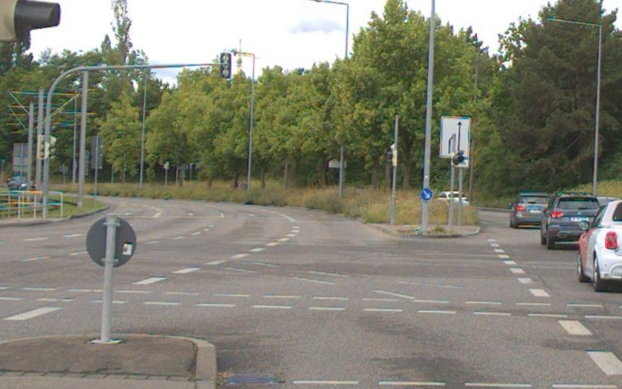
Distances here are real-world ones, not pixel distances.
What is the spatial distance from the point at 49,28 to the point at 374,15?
5525 centimetres

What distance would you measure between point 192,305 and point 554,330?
5.03 m

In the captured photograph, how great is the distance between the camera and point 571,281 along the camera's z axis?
22407 mm

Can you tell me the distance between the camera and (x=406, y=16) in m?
63.5

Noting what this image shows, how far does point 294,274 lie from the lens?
2334cm

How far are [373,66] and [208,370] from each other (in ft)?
175

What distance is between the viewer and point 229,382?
33.8 feet

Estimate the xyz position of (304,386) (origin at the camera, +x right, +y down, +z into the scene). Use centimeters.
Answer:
(-4, 140, 998)

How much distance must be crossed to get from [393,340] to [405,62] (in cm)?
5056

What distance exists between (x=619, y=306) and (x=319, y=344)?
6065 mm

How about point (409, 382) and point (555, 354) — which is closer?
point (409, 382)

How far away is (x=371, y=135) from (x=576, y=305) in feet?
148

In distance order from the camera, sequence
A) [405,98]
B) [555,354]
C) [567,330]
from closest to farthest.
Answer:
[555,354] < [567,330] < [405,98]

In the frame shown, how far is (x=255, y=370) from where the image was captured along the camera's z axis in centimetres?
1095

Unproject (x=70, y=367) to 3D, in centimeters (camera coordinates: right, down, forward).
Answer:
(-187, 130, 1057)

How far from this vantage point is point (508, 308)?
54.7 ft

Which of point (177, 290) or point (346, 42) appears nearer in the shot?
point (177, 290)

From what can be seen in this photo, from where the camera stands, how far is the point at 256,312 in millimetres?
15829

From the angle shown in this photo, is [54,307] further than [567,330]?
Yes

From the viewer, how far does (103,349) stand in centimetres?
1112

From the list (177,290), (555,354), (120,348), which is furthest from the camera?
(177,290)

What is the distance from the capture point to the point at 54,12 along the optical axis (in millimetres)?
8251

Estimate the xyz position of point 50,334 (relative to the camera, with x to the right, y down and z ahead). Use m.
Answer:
(-2.52, 1.30, 13.19)
